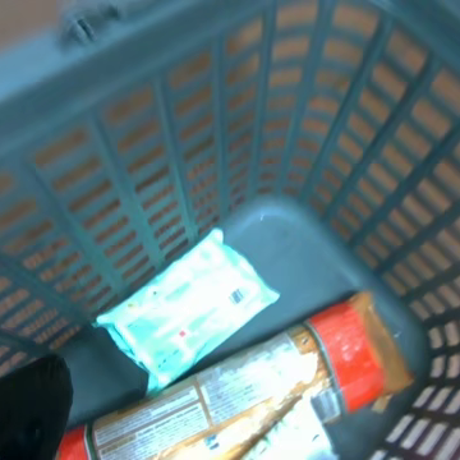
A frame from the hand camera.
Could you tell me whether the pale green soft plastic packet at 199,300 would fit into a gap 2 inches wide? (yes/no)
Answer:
no
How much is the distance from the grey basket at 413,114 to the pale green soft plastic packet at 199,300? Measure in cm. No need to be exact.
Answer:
Looks like 22 centimetres.
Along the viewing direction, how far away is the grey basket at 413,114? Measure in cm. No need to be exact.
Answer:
Somewhere near 25 centimetres.
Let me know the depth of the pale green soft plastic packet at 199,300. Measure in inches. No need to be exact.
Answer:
Estimated at 14 inches.
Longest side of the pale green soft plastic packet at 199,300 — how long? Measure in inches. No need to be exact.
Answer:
About 5 inches, I think.
